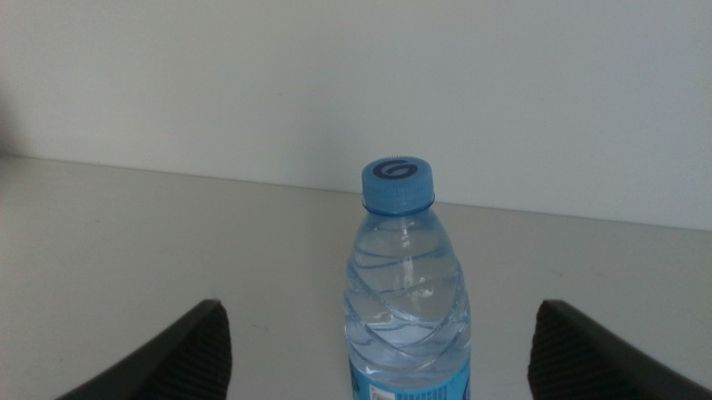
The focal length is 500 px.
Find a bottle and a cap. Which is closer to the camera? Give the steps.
Bottle: at (406, 303), depth ≈ 23.3 cm
Cap: at (396, 177), depth ≈ 21.1 cm
Compare the depths: 21.1 < 23.3
Closer to the camera: cap
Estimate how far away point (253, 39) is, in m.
0.479
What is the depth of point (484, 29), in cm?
40.4
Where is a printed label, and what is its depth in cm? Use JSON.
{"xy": [362, 385], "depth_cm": 26.4}
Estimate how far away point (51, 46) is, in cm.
57.0
